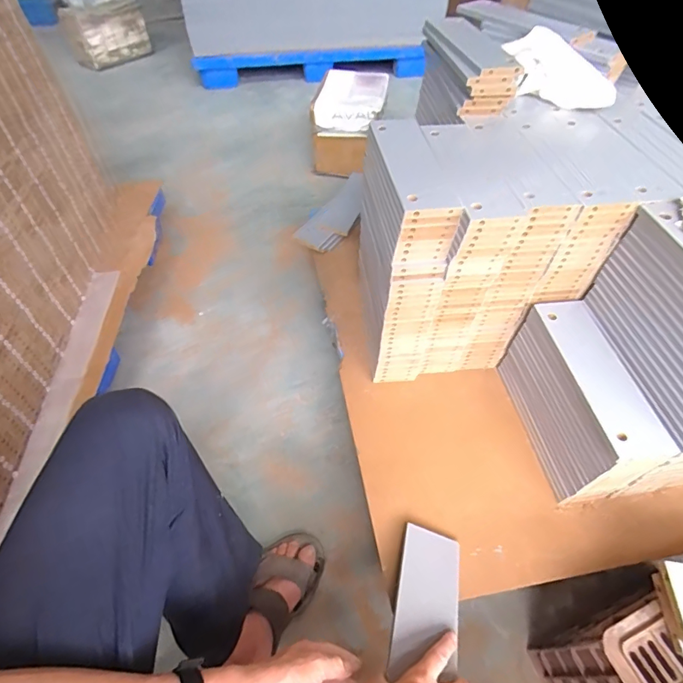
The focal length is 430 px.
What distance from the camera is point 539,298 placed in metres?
0.705

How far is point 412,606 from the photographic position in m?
0.552

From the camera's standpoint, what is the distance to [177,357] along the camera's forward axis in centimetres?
101.3

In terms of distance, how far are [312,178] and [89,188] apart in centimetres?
72.7

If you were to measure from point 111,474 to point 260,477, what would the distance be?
46.2 centimetres

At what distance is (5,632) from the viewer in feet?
1.152

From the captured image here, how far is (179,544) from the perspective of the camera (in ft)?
1.526

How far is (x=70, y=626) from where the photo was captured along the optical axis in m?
0.366

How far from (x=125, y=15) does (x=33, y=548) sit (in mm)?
2111

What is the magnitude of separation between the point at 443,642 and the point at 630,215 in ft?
1.976

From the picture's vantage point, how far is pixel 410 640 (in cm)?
52.6

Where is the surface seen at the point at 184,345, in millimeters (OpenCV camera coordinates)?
(-379, 9, 1030)

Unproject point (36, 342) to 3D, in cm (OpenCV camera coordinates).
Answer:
(-55.0, 0.2, 76.3)

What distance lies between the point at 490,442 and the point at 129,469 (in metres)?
0.584

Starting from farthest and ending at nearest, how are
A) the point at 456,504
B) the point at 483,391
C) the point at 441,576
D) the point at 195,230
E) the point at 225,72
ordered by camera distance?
the point at 225,72, the point at 195,230, the point at 483,391, the point at 456,504, the point at 441,576

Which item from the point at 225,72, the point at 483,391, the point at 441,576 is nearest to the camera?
the point at 441,576

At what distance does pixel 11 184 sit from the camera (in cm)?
71.7

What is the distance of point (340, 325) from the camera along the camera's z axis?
37.10 inches

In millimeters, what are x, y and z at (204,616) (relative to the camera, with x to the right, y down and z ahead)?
(-171, 343, 535)

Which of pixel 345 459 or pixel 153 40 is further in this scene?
pixel 153 40

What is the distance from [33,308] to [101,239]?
15.43 inches

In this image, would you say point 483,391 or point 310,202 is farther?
point 310,202

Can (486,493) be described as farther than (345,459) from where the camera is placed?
No
